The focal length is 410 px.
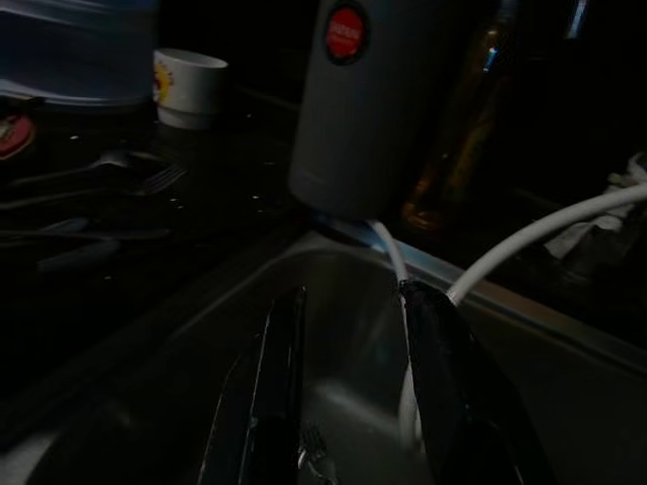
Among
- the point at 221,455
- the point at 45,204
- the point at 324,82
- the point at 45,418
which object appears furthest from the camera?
the point at 324,82

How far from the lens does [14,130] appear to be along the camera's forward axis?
330 millimetres

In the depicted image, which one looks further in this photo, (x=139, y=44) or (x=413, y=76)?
(x=139, y=44)

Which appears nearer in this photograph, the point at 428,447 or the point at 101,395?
the point at 428,447

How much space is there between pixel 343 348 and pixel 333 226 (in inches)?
5.11

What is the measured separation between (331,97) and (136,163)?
18.7 cm

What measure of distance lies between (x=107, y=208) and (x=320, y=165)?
18.3 cm

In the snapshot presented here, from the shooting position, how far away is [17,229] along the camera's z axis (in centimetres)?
25.6

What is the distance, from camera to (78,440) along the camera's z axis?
204 mm

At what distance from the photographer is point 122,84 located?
0.492 m

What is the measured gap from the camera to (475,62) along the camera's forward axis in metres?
0.346

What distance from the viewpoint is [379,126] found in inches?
13.91

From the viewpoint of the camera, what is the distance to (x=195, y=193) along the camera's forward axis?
36.4cm

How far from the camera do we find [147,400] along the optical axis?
0.253 meters

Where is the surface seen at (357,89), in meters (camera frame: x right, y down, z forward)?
(0.030, -0.121, 0.339)

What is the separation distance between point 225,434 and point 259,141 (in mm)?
494

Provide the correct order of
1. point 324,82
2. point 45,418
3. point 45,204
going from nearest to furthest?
1. point 45,418
2. point 45,204
3. point 324,82

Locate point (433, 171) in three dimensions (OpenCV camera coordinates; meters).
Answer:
(0.109, -0.062, 0.397)

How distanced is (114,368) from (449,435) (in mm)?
213

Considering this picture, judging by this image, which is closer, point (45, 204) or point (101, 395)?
point (101, 395)

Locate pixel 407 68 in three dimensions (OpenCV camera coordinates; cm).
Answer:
(7.0, -13.4, 32.9)

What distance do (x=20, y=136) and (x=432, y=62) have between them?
33.5 centimetres

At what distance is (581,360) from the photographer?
1.155 ft
